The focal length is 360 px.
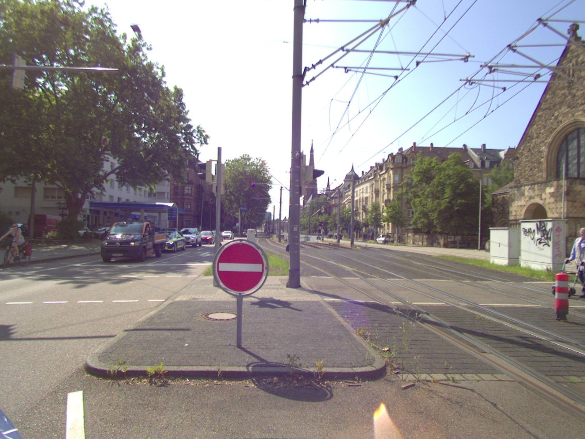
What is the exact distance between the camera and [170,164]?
1401 inches

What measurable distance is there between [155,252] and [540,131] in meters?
42.2

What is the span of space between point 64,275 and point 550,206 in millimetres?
39113

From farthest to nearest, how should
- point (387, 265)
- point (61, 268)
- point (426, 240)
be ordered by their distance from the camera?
point (426, 240) > point (387, 265) > point (61, 268)

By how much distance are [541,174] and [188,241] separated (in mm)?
37832

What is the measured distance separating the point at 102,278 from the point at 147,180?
2556 cm

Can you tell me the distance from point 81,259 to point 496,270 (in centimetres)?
2044

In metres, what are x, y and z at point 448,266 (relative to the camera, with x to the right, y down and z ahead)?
(7.50, 2.18, 18.14)

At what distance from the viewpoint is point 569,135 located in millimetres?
38630

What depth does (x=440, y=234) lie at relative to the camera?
176 feet

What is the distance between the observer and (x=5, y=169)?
22.5m

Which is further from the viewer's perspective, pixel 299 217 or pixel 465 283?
pixel 465 283

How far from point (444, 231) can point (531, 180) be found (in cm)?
1073

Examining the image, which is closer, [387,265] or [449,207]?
[387,265]

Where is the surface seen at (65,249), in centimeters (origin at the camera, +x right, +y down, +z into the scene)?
(-1575, 201, 2432)

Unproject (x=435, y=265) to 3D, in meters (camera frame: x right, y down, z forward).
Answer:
(6.94, 2.18, 18.35)

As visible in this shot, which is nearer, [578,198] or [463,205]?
[578,198]

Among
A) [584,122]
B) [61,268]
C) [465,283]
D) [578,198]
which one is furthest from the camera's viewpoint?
[584,122]

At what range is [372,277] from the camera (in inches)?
489

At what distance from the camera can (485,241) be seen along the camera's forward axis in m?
48.5

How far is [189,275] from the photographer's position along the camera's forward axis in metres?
11.6

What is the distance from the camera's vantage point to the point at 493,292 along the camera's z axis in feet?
32.3

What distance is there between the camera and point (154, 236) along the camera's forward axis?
18.7m
